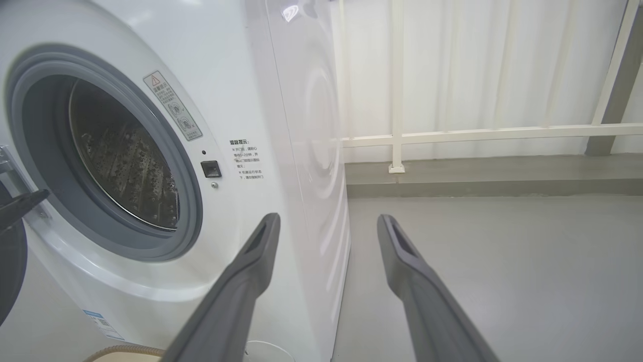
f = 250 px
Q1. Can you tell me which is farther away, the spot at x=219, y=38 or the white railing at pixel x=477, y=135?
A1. The white railing at pixel x=477, y=135

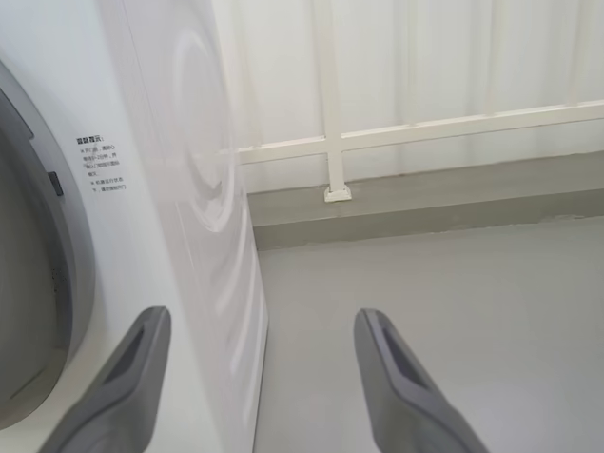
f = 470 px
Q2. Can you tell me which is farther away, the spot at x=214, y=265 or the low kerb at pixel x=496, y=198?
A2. The low kerb at pixel x=496, y=198

